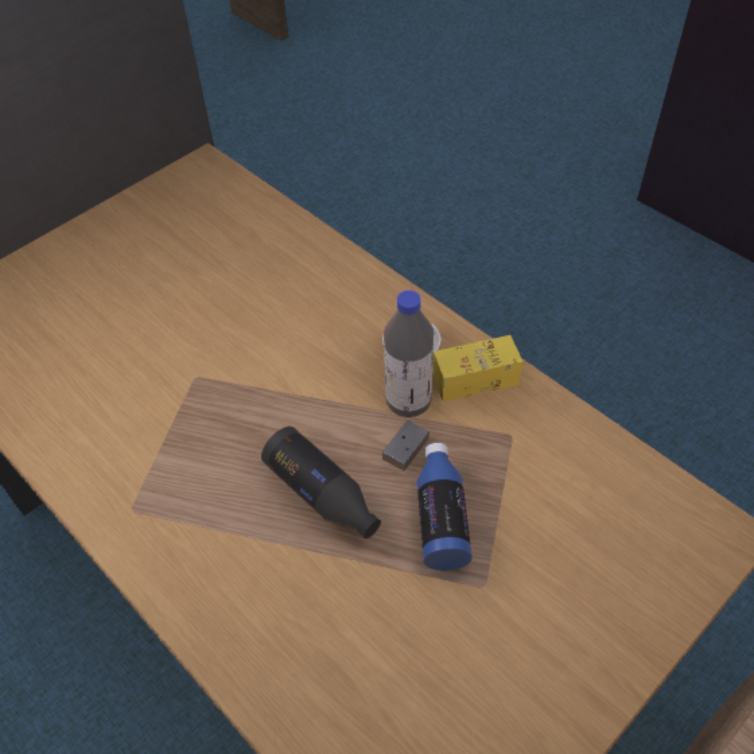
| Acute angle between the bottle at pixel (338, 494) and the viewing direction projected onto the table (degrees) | 42 |
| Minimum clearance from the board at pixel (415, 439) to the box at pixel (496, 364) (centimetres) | 6.5 |
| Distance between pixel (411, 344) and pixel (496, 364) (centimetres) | 16.3 |
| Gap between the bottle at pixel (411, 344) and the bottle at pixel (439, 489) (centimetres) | 7.7 |
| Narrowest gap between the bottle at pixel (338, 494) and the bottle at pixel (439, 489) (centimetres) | 4.9 |
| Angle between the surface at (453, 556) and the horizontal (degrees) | 90 |
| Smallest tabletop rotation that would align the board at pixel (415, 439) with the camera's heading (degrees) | 36 |
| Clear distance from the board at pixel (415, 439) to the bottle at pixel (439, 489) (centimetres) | 1.7 |
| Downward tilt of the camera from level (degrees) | 52 |
